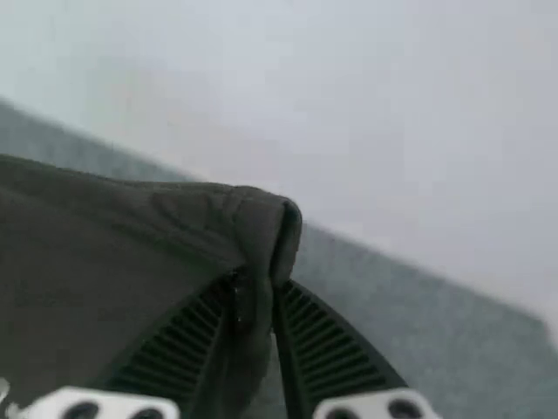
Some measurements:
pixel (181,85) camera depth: 45 centimeters
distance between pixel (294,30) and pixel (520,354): 51 centimeters
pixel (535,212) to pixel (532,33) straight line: 22 centimeters
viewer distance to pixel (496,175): 45 centimeters
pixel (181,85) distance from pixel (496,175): 37 centimeters
